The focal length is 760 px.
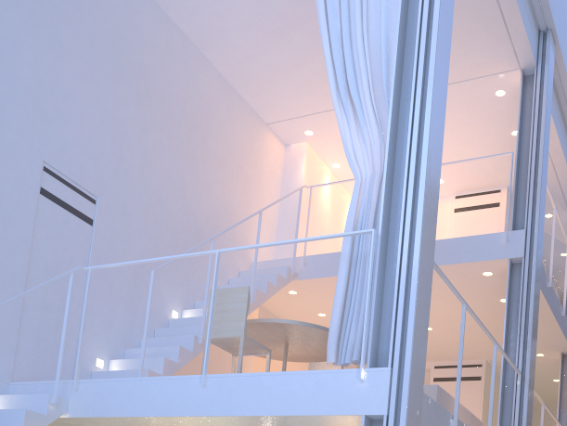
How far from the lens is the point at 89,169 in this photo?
163 inches

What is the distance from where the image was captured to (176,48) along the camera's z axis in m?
5.01

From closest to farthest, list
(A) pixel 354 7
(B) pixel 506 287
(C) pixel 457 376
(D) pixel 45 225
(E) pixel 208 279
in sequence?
(C) pixel 457 376 < (A) pixel 354 7 < (D) pixel 45 225 < (E) pixel 208 279 < (B) pixel 506 287

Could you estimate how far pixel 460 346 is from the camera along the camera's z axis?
10.6ft

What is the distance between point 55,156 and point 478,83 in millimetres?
2653

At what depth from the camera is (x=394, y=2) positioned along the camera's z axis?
11.0 ft

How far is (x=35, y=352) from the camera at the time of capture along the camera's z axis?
11.8ft

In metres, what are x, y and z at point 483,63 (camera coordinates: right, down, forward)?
(1.18, -0.82, 5.04)

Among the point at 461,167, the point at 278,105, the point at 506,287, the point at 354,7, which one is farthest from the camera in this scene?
the point at 461,167

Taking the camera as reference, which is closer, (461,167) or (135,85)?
(135,85)

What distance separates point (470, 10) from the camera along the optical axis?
4674 mm

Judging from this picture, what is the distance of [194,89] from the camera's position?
5.11m

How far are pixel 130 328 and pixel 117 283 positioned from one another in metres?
0.24

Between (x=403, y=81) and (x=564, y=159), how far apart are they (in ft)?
10.2

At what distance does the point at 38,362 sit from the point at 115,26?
187 cm

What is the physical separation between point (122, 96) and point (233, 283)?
4.25ft

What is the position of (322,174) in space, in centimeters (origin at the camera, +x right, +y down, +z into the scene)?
(29, -26, 616)

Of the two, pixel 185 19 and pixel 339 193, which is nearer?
pixel 185 19

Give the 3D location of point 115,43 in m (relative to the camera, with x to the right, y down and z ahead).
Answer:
(-0.87, -0.83, 4.51)

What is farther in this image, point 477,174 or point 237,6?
point 477,174

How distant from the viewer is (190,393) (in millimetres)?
2910

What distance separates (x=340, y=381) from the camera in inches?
103

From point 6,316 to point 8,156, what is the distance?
0.71m
